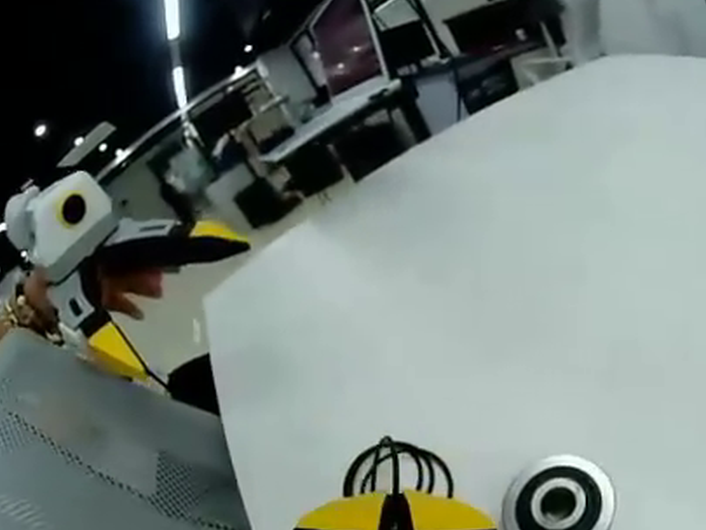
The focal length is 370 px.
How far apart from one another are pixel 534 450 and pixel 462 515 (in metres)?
0.074

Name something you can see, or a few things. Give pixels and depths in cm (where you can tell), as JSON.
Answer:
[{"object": "rings", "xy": [398, 468]}, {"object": "grey mesh chair", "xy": [60, 529]}, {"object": "wheel", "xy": [558, 508], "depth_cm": 8.9}]

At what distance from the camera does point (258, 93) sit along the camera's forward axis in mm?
4752

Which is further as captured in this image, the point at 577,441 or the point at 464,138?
the point at 464,138

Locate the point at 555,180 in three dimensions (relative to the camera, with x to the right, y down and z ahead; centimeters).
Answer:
(18.5, -8.4, 30.2)

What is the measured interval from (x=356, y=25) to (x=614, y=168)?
1.688 ft

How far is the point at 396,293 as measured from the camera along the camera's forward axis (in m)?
0.277

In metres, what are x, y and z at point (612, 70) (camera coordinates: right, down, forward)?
(0.524, -0.437, 0.559)

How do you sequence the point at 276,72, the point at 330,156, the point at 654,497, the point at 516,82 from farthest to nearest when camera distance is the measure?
the point at 276,72 → the point at 330,156 → the point at 516,82 → the point at 654,497

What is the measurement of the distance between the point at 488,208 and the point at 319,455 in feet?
0.812

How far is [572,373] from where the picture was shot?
0.490ft

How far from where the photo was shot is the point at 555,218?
0.255m

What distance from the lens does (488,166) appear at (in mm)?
391

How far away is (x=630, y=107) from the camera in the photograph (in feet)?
1.220

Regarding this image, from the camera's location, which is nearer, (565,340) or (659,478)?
(659,478)

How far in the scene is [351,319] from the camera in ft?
0.914

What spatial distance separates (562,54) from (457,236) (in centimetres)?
209.5

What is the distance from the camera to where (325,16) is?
68.5 centimetres
